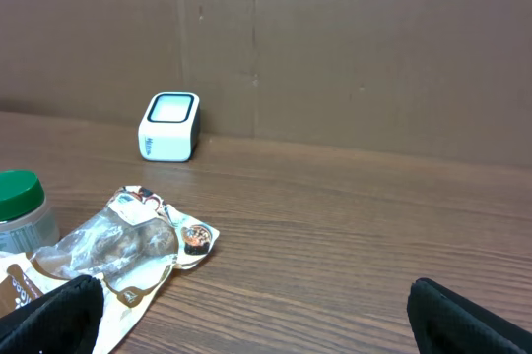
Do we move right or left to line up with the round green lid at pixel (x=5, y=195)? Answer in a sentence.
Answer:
Aligning the TCP with the round green lid at pixel (x=5, y=195) requires a shift to the left.
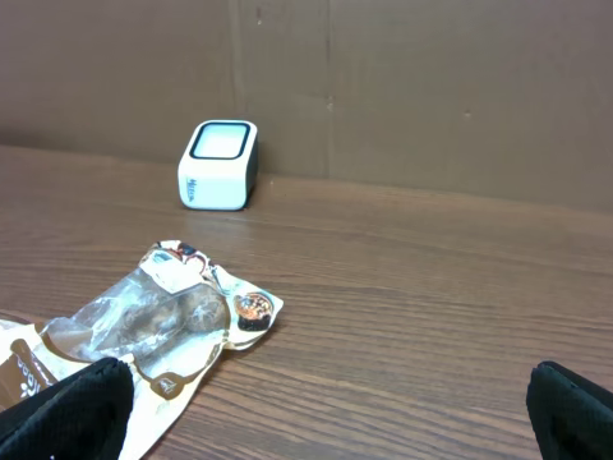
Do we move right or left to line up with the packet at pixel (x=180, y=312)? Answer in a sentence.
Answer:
Aligning the TCP with the packet at pixel (x=180, y=312) requires a shift to the left.
